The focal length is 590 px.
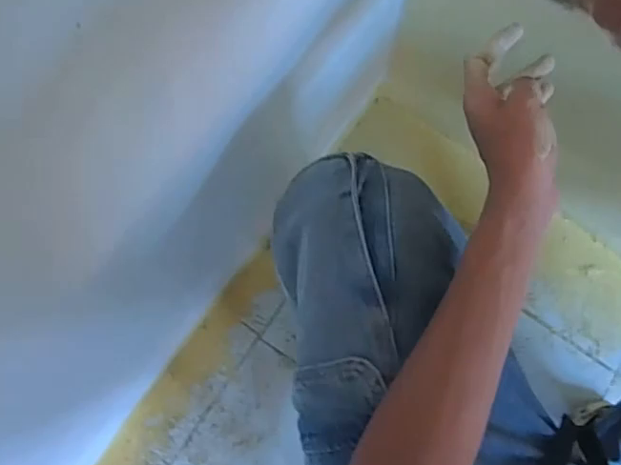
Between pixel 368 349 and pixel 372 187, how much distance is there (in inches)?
4.68

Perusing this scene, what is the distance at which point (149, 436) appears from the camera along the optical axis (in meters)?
0.986

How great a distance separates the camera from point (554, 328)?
3.242 ft

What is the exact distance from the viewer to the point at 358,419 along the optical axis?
0.407m

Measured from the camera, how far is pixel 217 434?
0.989 meters

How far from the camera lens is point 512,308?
38.0 centimetres

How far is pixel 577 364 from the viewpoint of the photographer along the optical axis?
3.258 ft

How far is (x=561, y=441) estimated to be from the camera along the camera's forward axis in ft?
1.478

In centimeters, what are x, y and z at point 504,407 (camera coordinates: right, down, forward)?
(15.6, 14.5, 44.5)

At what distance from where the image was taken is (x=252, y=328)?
1.005m

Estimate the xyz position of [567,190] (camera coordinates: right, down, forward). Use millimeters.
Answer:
(455, -69, 965)

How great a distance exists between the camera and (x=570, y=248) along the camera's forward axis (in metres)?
1.008

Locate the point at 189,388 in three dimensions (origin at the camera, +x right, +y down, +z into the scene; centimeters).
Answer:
(-21.8, 28.0, 100.4)
